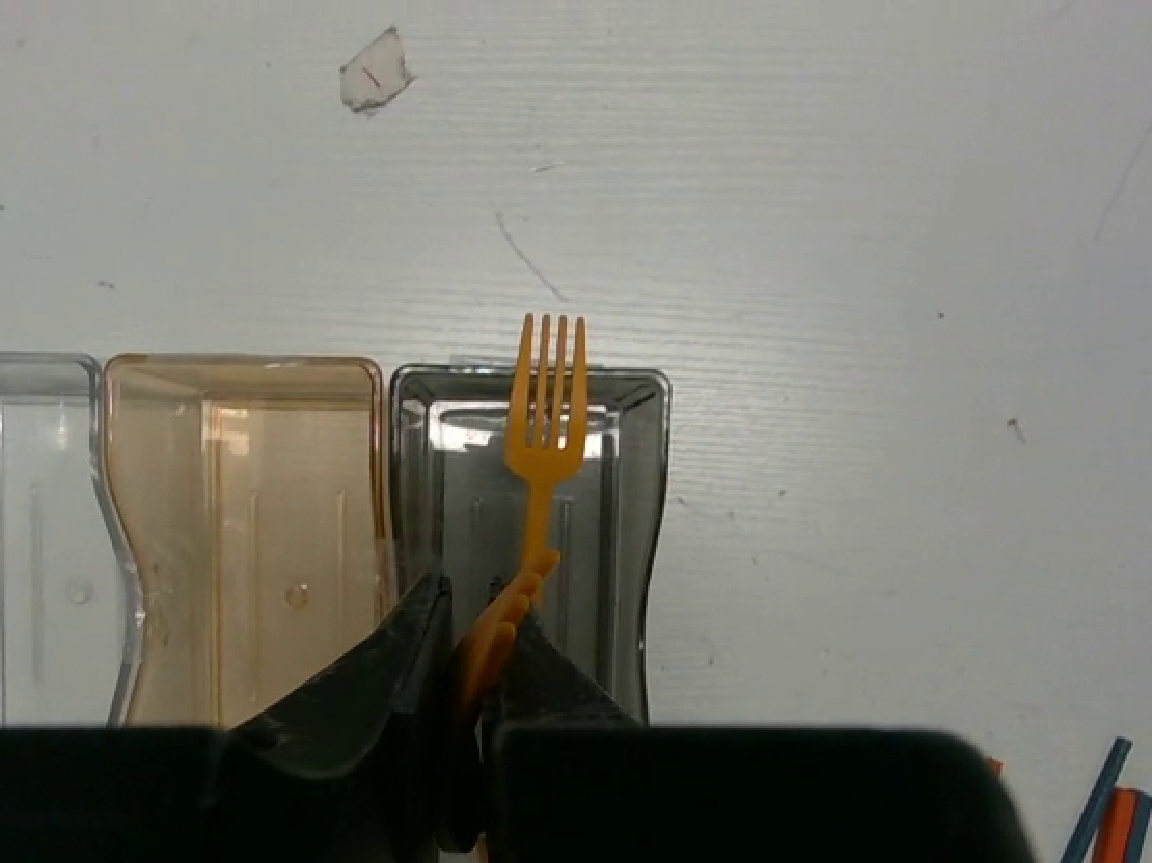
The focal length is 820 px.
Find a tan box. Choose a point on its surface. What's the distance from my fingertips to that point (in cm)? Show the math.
Where the fingertips would meet: pixel (473, 597), depth ~ 14.9 cm
Tan box: pixel (239, 368), depth ~ 29.7 cm
Forward = object depth - fingertip depth = 29.7 - 14.9 = 14.8 cm
Right of the fingertips ~ -9.1 cm
Down from the fingertips ~ -6.7 cm
Straight-line distance = sqrt(forward**2 + right**2 + down**2) = sqrt(14.8**2 + (-9.1)**2 + (-6.7)**2) = 18.6 cm
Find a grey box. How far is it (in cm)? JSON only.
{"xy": [636, 519], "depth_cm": 29.7}
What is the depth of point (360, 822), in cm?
5.4
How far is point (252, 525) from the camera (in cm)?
30.0
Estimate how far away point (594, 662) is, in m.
0.299
